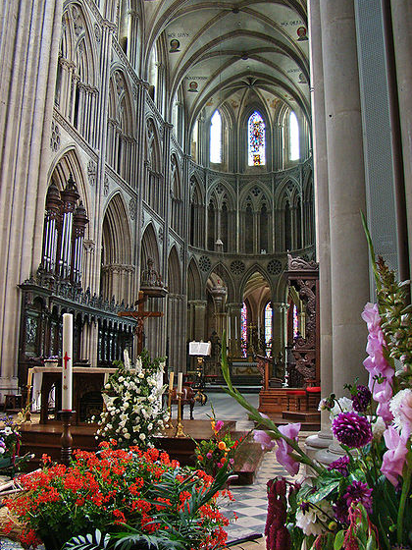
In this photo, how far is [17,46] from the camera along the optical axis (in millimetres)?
12263

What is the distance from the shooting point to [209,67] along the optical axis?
1177 inches

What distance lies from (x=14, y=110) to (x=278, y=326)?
2185cm

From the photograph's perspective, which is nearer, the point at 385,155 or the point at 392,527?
the point at 392,527

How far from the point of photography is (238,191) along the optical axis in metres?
32.7

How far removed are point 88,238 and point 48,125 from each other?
4.14 m

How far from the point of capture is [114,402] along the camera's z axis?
4.78 m

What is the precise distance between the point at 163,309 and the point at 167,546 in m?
23.4

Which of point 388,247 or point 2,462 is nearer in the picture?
point 388,247

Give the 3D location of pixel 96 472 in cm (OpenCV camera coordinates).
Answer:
(-44, 79, 218)

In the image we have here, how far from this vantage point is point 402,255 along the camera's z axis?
2.42 metres

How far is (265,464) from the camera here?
7.15m

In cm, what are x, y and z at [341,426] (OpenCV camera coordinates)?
(28, 31, 113)

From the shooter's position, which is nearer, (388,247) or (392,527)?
(392,527)

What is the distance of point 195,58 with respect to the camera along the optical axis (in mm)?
27625

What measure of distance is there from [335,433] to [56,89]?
1536 cm

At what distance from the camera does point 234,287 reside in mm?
31756

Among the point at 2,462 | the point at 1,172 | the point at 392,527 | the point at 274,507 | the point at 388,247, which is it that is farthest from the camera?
the point at 1,172

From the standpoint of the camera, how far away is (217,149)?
109 feet

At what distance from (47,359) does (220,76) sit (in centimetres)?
2408

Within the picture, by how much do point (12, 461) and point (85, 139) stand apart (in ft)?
42.4

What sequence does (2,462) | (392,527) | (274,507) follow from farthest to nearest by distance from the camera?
1. (2,462)
2. (274,507)
3. (392,527)

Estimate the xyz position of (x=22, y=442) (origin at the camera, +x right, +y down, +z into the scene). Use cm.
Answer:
(-215, 195, 636)
